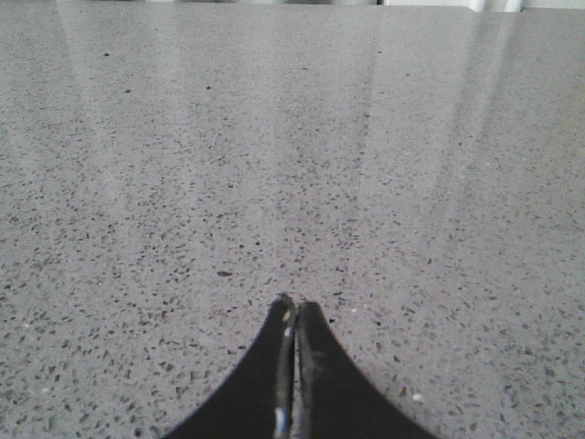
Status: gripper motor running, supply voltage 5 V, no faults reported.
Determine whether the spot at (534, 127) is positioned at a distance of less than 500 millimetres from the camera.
yes

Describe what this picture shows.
A speckled grey, slightly shiny surface stretches into the distance, with the dark tips of a gripper at the bottom centre and a pale strip along the top edge.

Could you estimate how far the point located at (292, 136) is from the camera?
294 millimetres

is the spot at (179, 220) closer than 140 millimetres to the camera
no

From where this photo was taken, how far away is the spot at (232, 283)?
187 millimetres

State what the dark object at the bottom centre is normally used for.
It looks like a gripper, which is used for grasping and holding things.

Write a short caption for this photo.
Dark gripper tips over an empty speckled grey surface.

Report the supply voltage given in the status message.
5 V

